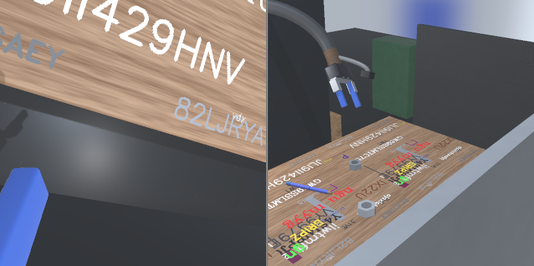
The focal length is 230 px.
| depth order pixel 229,11 vs pixel 242,252 - farther | pixel 242,252 |
| pixel 119,133 camera range | 978 mm |
| distance camera to pixel 257,102 | 220 mm |
| pixel 53,264 distance to camera | 536 mm |
| pixel 15,127 vs pixel 191,160 nearer | pixel 15,127 |
